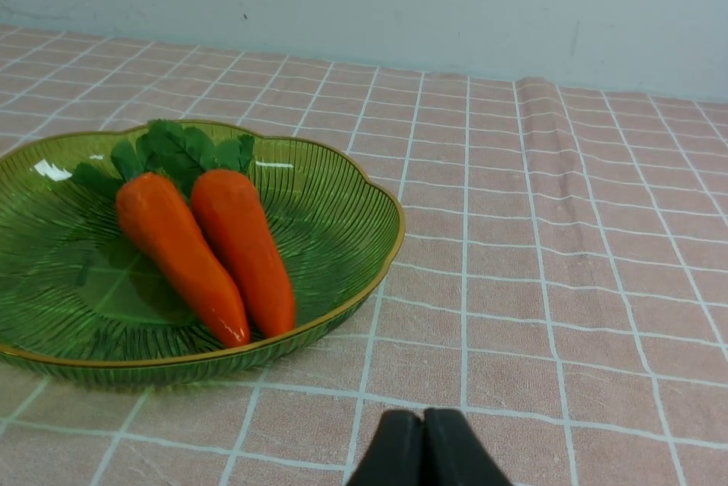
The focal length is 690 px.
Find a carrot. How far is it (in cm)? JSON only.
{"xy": [155, 217], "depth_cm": 36.9}
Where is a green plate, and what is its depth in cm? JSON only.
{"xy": [33, 282], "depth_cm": 37.5}
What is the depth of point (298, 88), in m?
0.665
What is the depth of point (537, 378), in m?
0.348
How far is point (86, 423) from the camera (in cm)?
30.0
